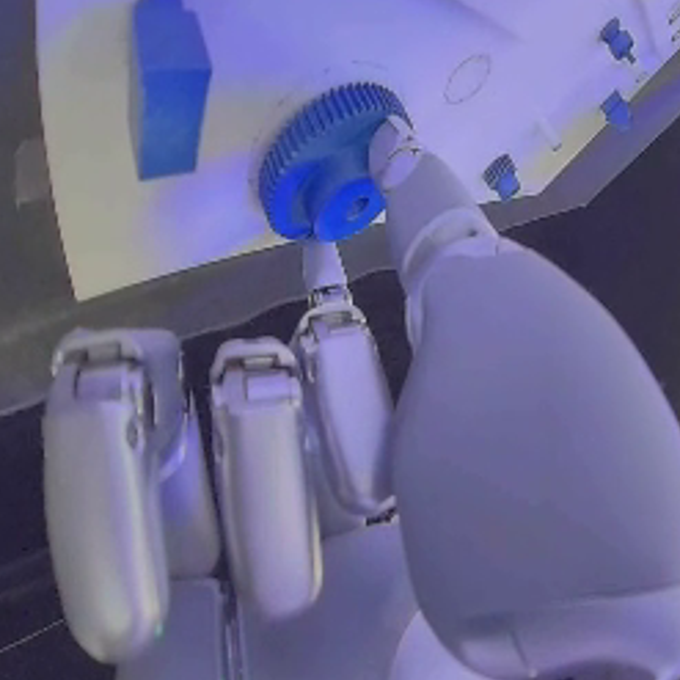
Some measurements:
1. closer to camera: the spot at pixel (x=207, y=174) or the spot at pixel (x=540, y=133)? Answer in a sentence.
Of the spot at pixel (x=207, y=174) and the spot at pixel (x=540, y=133), nearest the camera position is the spot at pixel (x=207, y=174).
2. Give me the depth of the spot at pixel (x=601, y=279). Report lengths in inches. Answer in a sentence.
Relative to the camera, the spot at pixel (x=601, y=279) sits at a depth of 33.7 inches.
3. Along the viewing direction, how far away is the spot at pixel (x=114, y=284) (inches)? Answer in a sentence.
Measured from the camera, the spot at pixel (x=114, y=284) is 5.2 inches away.
